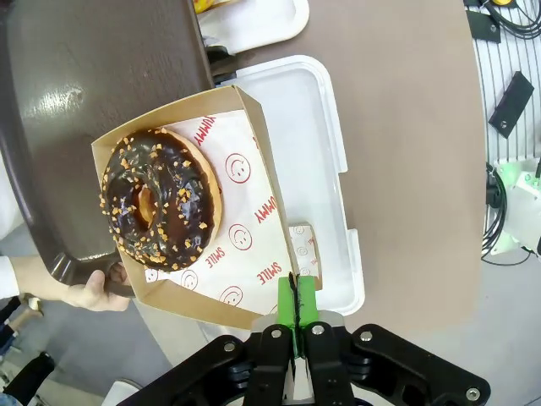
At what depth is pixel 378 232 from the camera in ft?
1.660

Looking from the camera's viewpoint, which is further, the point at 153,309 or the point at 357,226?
the point at 153,309

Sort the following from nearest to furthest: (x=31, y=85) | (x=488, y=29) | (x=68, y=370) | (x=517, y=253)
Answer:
(x=31, y=85)
(x=488, y=29)
(x=517, y=253)
(x=68, y=370)

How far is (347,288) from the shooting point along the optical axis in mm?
543

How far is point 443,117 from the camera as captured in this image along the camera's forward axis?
0.416 m

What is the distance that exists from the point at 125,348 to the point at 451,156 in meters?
2.630

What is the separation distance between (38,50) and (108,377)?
10.679 feet

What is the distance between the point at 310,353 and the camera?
0.093 m

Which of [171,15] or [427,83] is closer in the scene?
[171,15]

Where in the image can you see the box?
(249, 180)

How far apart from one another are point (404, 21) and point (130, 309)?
2.237 meters

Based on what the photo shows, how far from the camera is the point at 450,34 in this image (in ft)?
1.183

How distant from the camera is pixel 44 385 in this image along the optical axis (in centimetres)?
318.5

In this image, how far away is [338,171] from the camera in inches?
17.57

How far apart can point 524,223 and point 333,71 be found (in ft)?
1.700

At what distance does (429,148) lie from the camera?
17.27 inches

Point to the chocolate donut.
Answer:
(161,207)

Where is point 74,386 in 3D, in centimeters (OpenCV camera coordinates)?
(-244.1, 224.6, 281.4)

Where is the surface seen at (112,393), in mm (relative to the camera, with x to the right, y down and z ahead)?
(-1495, 1782, 2273)
